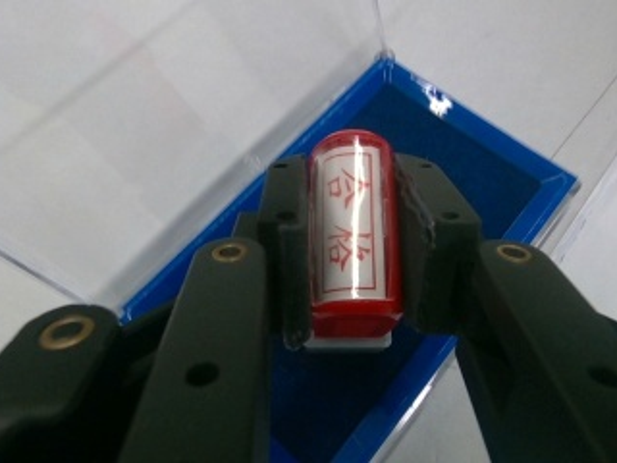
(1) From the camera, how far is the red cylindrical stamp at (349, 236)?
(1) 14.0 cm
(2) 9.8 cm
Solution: 2
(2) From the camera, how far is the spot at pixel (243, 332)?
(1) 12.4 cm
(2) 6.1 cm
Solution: 2
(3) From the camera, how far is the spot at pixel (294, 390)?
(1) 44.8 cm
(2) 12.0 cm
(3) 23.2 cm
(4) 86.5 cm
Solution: 2
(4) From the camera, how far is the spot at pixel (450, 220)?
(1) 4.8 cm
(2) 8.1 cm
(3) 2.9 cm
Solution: 2
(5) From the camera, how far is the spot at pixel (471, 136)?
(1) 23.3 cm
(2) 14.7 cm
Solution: 2
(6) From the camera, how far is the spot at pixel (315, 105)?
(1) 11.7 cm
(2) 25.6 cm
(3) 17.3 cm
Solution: 3
